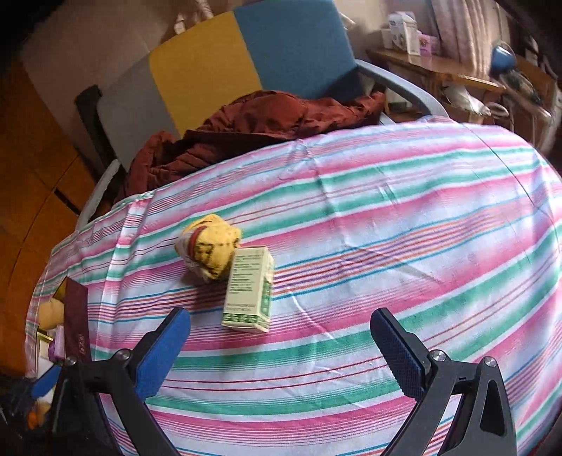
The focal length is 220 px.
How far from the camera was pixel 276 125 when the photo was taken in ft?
1.204

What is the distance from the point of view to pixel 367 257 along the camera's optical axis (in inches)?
7.64

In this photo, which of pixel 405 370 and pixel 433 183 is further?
pixel 433 183

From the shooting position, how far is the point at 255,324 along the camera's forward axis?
16.3cm

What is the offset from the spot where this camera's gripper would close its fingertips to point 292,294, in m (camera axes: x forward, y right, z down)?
(0.067, 0.011, 0.015)

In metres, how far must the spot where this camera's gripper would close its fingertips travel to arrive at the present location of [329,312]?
0.072

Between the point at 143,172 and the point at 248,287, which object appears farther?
the point at 143,172

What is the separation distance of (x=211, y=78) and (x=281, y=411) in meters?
0.808

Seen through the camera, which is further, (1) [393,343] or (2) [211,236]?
(2) [211,236]

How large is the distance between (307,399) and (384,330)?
0.367ft

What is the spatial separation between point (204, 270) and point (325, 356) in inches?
5.34

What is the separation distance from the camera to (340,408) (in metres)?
0.135

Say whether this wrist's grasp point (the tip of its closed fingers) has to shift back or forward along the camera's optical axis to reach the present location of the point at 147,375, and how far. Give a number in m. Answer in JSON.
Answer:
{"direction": "back", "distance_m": 0.069}

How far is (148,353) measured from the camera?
0.065 m

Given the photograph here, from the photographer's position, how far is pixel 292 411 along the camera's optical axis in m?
0.144

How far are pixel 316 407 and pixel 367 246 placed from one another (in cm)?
15.6

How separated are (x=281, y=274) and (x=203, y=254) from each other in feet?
0.251

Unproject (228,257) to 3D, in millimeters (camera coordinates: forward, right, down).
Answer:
(199, -47, 17)

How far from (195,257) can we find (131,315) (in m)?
0.157

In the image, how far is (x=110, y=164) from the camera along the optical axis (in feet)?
2.478

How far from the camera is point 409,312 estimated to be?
159 millimetres

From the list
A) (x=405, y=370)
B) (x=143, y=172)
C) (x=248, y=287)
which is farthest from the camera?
(x=143, y=172)

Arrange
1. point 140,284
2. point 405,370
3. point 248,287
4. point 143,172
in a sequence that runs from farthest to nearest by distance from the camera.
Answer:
point 143,172 → point 140,284 → point 248,287 → point 405,370

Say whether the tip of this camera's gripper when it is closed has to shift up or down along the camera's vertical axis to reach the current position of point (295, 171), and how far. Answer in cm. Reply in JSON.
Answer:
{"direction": "up", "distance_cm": 12.5}

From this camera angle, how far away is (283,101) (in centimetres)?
37.0

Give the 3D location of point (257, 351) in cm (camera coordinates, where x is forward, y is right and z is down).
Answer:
(17.9, -2.0, 10.3)

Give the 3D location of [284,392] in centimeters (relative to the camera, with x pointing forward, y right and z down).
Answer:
(15.5, 0.5, 13.4)
